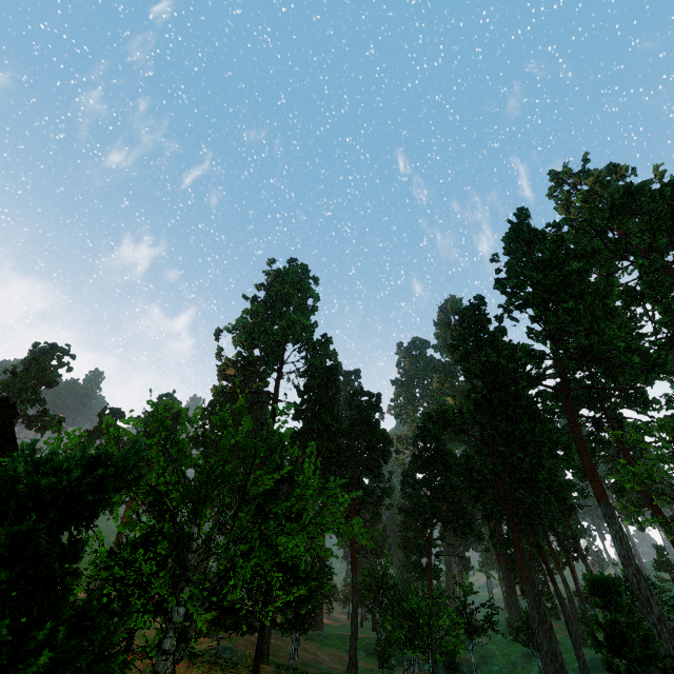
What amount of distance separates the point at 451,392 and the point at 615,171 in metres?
45.0

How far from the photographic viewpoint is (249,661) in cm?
2652

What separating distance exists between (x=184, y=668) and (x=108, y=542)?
2364 inches

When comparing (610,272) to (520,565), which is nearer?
(520,565)

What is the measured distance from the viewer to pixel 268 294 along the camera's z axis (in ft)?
189

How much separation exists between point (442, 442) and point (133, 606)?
41.7m

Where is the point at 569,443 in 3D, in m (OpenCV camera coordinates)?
(22.05, 10.15, 32.00)

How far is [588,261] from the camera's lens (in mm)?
33875

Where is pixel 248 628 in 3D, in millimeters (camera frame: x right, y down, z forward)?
(-4390, 14365, 16625)

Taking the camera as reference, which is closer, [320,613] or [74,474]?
[74,474]

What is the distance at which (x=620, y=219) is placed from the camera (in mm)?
31578

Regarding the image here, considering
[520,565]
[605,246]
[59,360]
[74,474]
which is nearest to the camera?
[74,474]

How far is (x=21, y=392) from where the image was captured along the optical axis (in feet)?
171

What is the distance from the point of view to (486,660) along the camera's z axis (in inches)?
1484

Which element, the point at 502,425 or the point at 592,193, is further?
the point at 592,193

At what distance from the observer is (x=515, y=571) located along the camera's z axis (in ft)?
167

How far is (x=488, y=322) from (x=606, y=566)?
79914 mm

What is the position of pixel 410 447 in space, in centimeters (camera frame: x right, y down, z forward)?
(1508, 2268, 6944)

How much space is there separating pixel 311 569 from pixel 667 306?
97.0ft

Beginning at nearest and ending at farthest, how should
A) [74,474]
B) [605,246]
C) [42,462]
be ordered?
[74,474] → [42,462] → [605,246]

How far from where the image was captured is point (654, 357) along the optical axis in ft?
91.1

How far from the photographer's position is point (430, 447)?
40.9m

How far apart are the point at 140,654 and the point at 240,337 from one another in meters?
31.3
